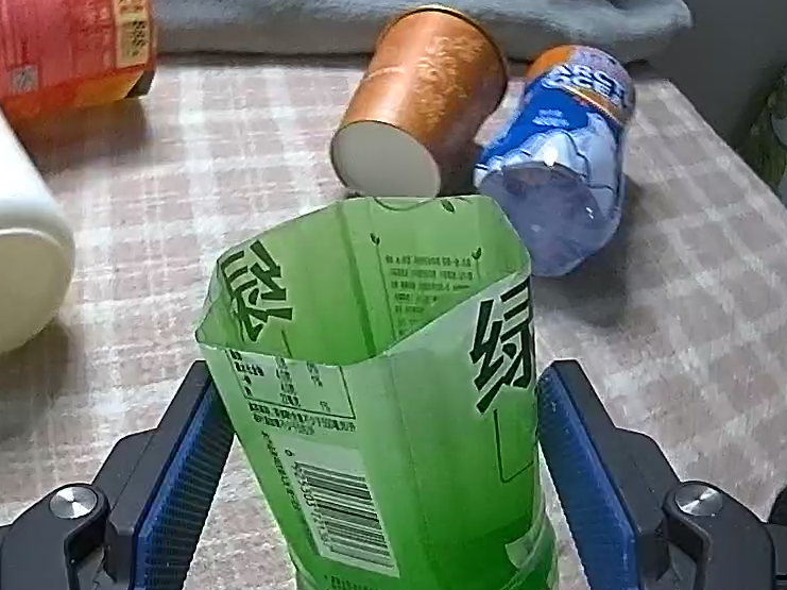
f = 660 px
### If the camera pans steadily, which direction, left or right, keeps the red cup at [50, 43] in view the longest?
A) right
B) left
B

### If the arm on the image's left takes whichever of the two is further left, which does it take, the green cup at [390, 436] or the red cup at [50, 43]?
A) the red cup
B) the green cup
A

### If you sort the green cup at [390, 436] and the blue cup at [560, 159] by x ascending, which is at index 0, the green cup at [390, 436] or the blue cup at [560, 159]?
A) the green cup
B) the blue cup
A

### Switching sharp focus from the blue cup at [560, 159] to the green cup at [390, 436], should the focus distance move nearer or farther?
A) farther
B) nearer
B

